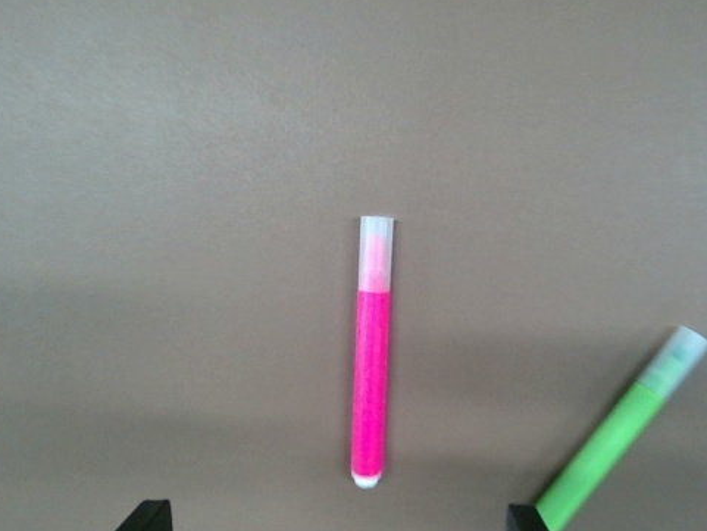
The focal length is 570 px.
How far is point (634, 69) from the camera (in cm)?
26.2
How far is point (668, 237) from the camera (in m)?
0.272
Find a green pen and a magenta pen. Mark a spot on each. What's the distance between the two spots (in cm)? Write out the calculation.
Green pen: pixel (622, 433), depth ~ 27.6 cm
Magenta pen: pixel (372, 355), depth ~ 27.5 cm
Offset in the image plane ~ 12.8 cm
Depth offset = 27.6 - 27.5 = 0.1 cm
Distance = sqrt(offset in the image plane**2 + depth offset**2) = sqrt(12.8**2 + 0.1**2) = 12.8 cm
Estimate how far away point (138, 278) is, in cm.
28.3
